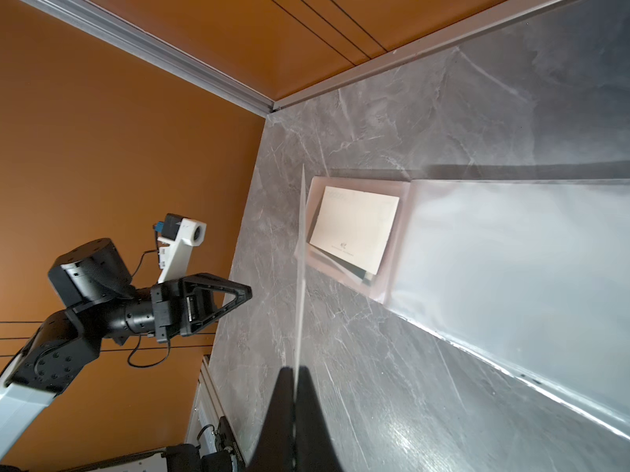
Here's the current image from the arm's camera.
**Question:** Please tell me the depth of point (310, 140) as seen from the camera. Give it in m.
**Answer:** 0.535

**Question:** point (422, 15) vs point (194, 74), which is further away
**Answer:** point (194, 74)

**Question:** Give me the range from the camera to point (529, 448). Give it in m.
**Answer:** 0.226

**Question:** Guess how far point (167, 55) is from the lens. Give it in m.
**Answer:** 0.577

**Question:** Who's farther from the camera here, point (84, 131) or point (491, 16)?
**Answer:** point (84, 131)

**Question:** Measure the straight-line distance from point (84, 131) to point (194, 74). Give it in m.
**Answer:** 0.273

